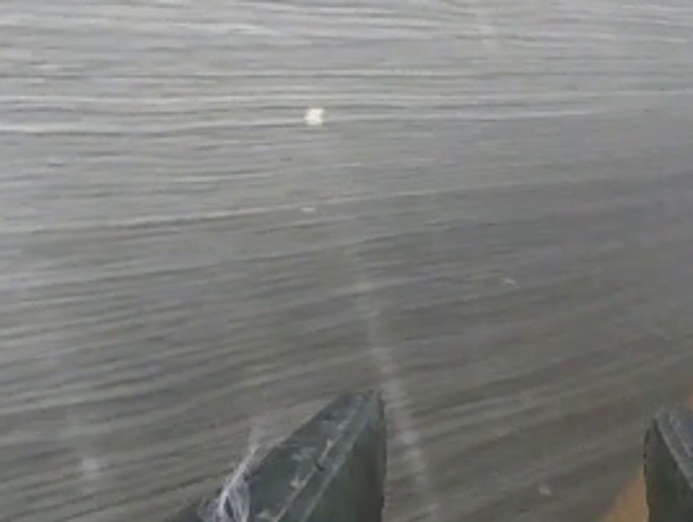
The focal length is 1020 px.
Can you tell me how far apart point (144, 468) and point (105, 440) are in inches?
0.41

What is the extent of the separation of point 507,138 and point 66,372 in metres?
0.160

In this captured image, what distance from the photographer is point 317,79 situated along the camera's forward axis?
289mm

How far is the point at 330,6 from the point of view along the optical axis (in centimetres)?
30.0

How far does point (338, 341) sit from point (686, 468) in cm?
16.2

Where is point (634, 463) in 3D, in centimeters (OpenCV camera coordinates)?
(9.1, 6.4, 31.1)

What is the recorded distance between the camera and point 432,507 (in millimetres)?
265

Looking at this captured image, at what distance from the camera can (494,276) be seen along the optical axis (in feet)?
0.995

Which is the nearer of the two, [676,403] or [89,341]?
[89,341]

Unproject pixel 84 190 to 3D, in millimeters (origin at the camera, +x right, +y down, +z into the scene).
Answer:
(-58, -16, 242)

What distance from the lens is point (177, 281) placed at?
0.247m

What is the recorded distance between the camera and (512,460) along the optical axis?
11.22 inches

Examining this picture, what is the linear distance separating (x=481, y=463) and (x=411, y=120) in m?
0.102

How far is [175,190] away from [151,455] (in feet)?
0.209

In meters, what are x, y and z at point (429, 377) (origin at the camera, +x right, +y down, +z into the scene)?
(0.023, 0.032, 0.278)

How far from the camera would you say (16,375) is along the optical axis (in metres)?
0.221

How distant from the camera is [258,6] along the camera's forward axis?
28.6 cm

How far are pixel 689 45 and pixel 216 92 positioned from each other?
0.224 meters

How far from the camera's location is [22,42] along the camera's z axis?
0.245 metres
